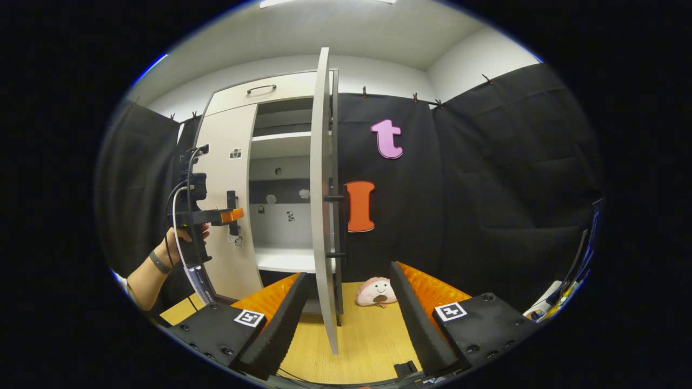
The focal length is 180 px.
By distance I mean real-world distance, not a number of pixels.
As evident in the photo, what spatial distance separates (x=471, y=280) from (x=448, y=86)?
2.161m

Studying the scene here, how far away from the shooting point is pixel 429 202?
99.1 cm

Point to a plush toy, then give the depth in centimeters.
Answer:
[377, 292], 74.8 centimeters

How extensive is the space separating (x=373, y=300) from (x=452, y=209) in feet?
2.409

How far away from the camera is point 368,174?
1.002 metres

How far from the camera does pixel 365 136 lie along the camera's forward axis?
3.254 feet

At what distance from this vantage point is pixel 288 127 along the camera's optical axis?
2.471 feet

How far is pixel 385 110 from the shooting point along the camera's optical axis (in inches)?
39.59

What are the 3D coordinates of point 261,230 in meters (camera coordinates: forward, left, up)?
(0.816, 0.445, -0.187)

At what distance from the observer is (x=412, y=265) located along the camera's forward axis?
1012 millimetres

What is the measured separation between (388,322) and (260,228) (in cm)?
81.9

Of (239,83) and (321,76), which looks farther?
(239,83)

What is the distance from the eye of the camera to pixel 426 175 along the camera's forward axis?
1.000 metres

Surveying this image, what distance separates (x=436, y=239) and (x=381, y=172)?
1.972ft

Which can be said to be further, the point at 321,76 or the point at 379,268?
the point at 379,268

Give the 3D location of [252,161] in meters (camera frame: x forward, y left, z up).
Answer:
(0.778, 0.480, 0.217)

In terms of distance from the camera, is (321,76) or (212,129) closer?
(321,76)

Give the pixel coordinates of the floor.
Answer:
(351, 346)

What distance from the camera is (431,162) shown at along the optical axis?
0.992 metres
